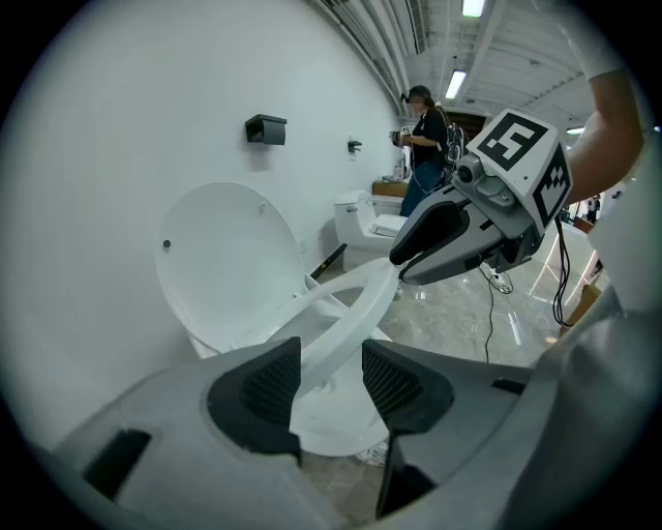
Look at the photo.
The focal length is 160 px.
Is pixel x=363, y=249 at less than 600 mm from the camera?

No.

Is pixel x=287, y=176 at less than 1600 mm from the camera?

Yes.

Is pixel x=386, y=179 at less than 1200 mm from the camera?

No.

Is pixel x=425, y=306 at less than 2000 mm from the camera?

Yes.

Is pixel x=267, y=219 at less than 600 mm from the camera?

Yes.

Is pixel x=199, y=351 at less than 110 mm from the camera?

No.

